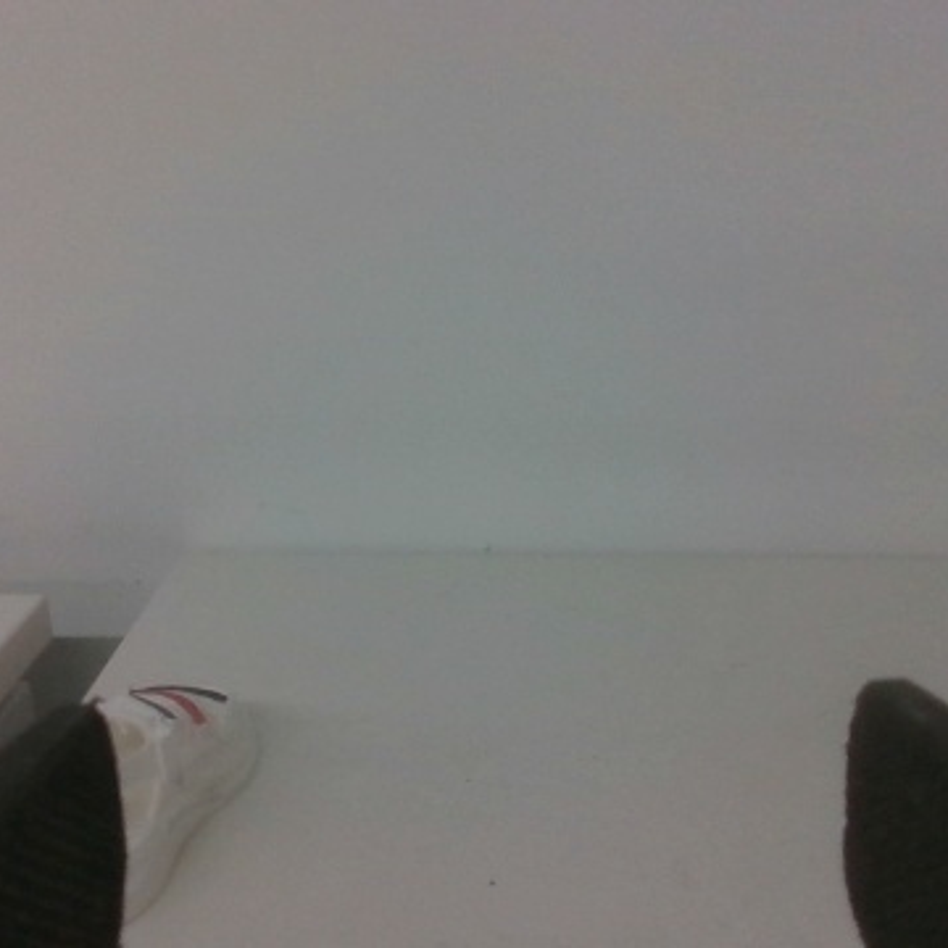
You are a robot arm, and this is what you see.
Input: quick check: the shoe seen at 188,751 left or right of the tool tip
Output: left
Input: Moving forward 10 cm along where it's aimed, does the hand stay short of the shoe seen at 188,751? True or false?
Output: true
